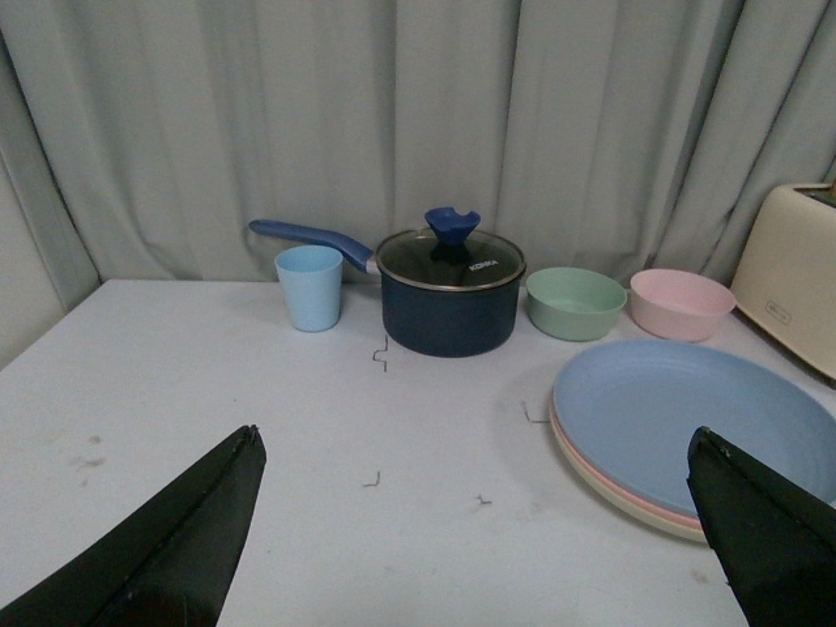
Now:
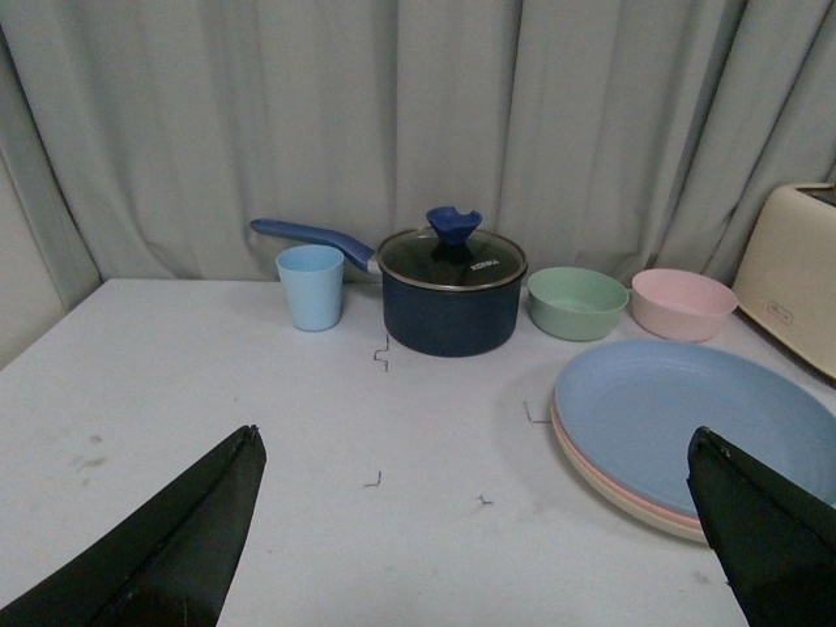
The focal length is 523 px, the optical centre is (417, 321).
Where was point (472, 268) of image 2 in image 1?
[470, 268]
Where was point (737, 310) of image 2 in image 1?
[735, 310]
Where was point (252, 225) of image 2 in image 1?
[251, 226]
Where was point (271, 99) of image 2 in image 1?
[269, 100]
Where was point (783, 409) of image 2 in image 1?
[781, 408]
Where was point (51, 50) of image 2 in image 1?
[50, 51]
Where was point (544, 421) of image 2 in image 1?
[542, 421]
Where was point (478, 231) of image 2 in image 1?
[477, 232]
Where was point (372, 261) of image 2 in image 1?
[371, 262]
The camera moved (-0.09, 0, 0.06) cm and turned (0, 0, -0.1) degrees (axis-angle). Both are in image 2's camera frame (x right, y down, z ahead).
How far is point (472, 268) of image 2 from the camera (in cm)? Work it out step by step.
Same point in image 1: (470, 268)
Lens distortion: small
Without the rotation = (470, 268) rotated by (0, 0, 0.1) degrees = (470, 268)
Disparity in x = 470 - 472 = -2 px, too small to triangulate
Estimated depth ~ 54.7 cm
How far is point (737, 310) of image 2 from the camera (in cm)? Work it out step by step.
Same point in image 1: (735, 310)
Lens distortion: small
Without the rotation = (735, 310) rotated by (0, 0, 0.1) degrees = (735, 311)
Disparity in x = 735 - 737 = -2 px, too small to triangulate
Estimated depth ~ 68.2 cm
